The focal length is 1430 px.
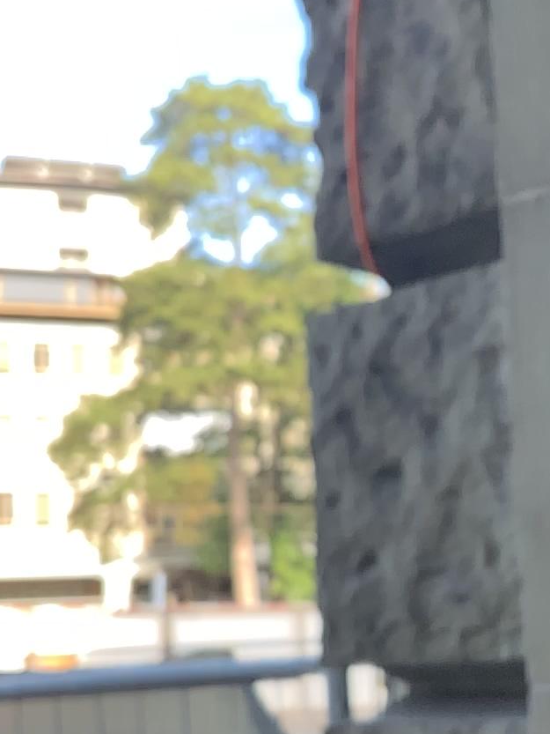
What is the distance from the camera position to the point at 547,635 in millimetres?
1403

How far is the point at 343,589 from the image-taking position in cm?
172

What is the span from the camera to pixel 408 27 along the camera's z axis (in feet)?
5.74

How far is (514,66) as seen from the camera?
1527 millimetres

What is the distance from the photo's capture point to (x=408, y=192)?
172 cm

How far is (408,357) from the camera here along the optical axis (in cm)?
168

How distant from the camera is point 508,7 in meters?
1.54
